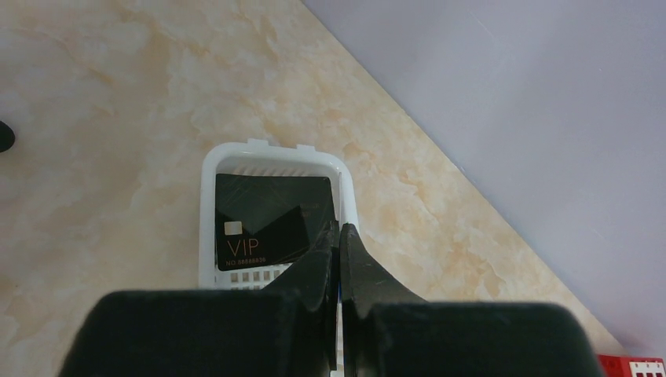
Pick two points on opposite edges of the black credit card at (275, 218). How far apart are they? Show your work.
Actual span: about 6.1 cm
Edge pixels: (275, 177), (275, 264)
Span in the image = 264 - 177 = 87 px
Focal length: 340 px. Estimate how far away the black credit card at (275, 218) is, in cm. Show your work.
Depth = focal length * actual span / span in the image = 340 * 6.1 / 87 = 23.8 cm
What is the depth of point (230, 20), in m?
0.297
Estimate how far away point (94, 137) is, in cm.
21.9
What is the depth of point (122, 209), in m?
0.215
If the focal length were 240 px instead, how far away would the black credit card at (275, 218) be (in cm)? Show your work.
Depth = focal length * actual span / span in the image = 240 * 6.1 / 87 = 16.8 cm
